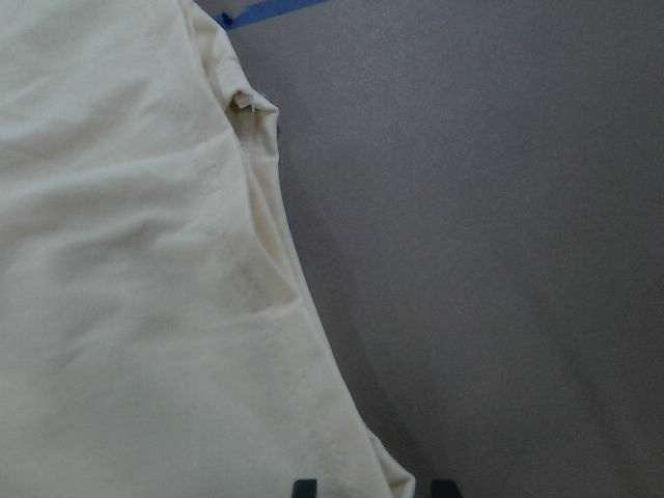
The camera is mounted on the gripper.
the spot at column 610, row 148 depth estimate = 19.1 cm
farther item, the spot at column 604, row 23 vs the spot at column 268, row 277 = the spot at column 604, row 23
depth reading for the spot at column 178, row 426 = 16.7 cm
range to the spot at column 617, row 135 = 19.2 cm
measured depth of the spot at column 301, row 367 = 17.2 cm
